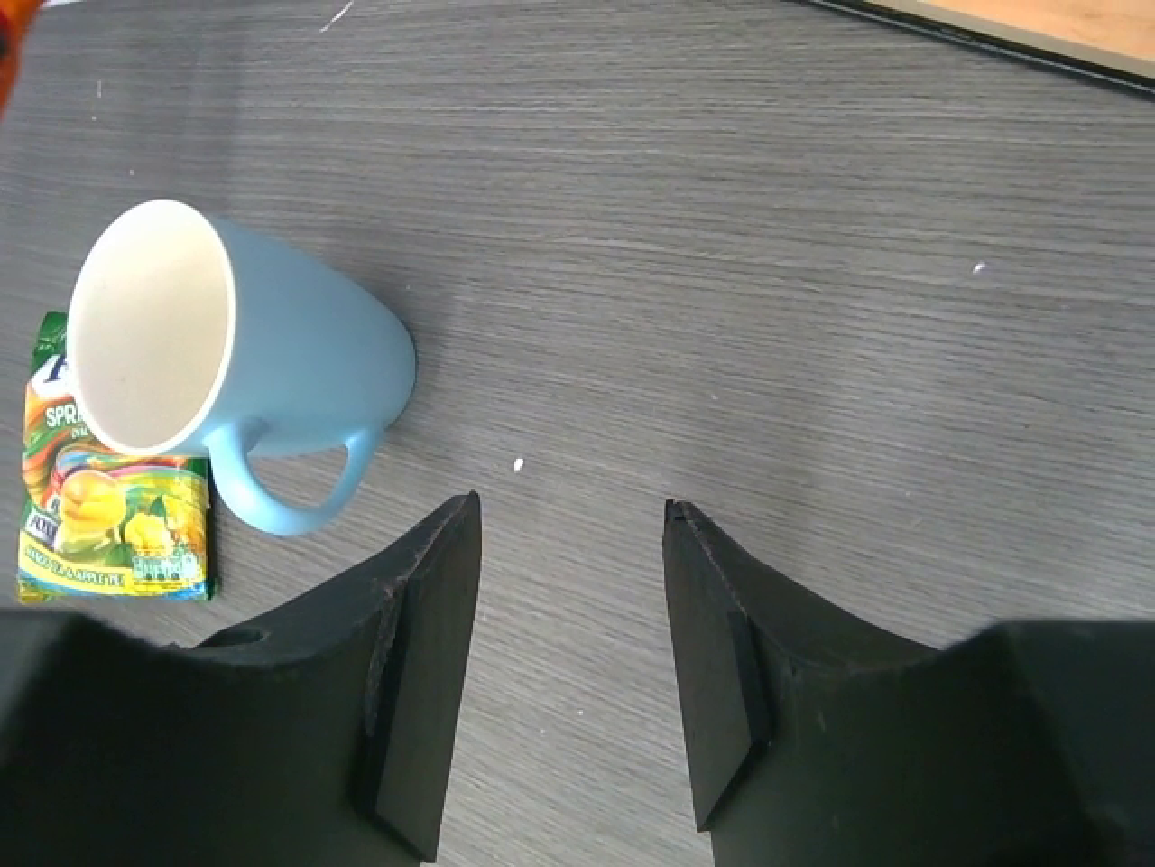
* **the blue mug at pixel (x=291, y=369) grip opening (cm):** 7.8
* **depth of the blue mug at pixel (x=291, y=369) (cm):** 22.8
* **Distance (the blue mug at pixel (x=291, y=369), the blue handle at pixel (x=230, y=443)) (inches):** 1.2
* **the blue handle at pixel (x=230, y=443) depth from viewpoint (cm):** 21.5
